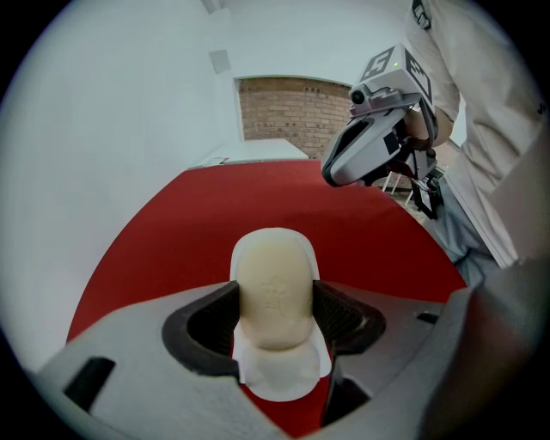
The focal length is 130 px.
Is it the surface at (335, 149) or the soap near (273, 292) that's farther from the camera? surface at (335, 149)
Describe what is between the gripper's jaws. A cream-colored bar of soap
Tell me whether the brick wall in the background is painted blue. No, the brick wall is brownish tan.
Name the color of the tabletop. Red
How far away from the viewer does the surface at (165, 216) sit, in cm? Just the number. 27.4
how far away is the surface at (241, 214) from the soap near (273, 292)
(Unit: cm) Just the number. 22.0
